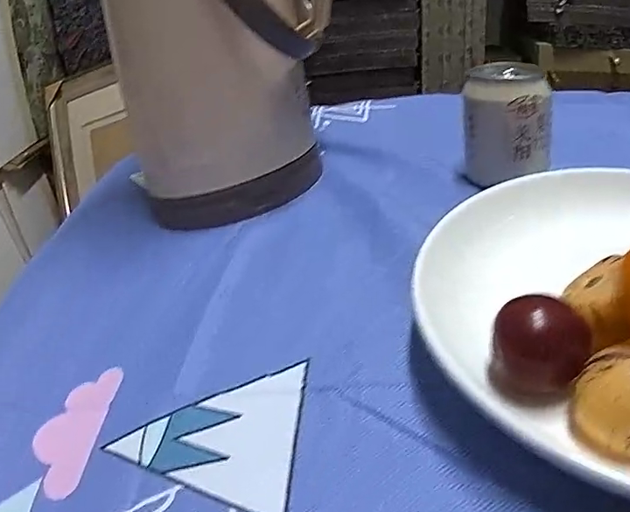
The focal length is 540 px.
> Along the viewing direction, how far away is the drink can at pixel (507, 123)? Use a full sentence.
The distance from the camera to the drink can at pixel (507, 123) is 35.2 centimetres.
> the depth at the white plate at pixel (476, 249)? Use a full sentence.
The white plate at pixel (476, 249) appears at a camera distance of 27.7 centimetres.
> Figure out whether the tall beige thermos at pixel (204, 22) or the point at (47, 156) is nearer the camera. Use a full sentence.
Of the tall beige thermos at pixel (204, 22) and the point at (47, 156), the one nearer the lens is the tall beige thermos at pixel (204, 22).
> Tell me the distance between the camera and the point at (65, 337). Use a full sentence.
Judging by eye, the point at (65, 337) is 34.0 centimetres from the camera.
